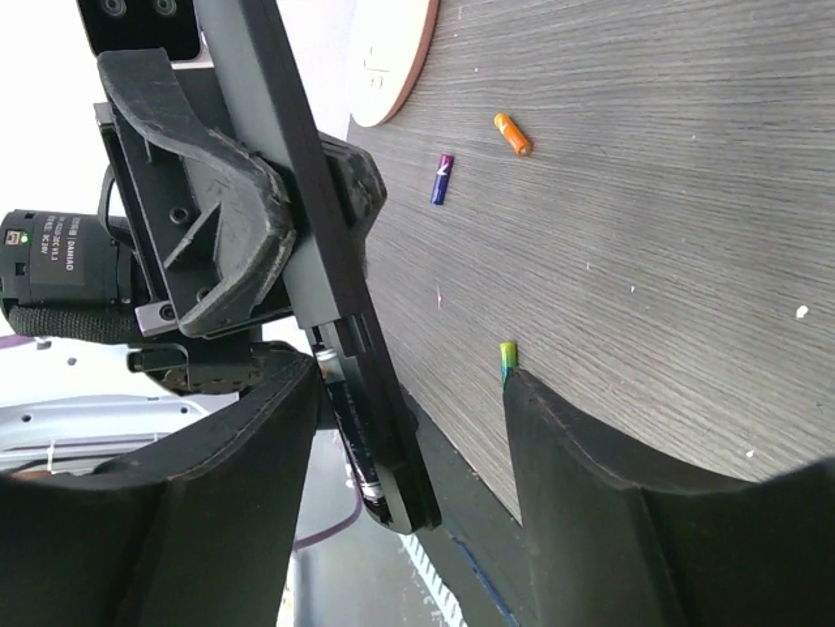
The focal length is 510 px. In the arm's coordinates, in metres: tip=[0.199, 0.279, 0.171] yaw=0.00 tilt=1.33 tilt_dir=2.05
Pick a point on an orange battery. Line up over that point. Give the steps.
Orange battery: at (509, 129)
Where the gripper would land: (729, 384)
Error right in the image ≈ -0.125 m
Error up in the image ≈ 0.175 m
Image right, in the arm's axes = (cos(yaw), sin(yaw)) = (cos(0.00), sin(0.00)) = (1.000, 0.000)
Image up, in the arm's axes = (-sin(yaw), cos(yaw)) = (0.000, 1.000)
Move = error right * image right + error up * image up = -0.125 * (1.000, 0.000) + 0.175 * (0.000, 1.000) = (-0.125, 0.175) m
New position = tip + move = (0.199, 0.279) + (-0.125, 0.175) = (0.074, 0.454) m
Distance to move = sqrt((-0.125)^2 + 0.175^2) = 0.215 m
Lined up before the move (within 0.02 m)? 0.215 >= 0.02, so no
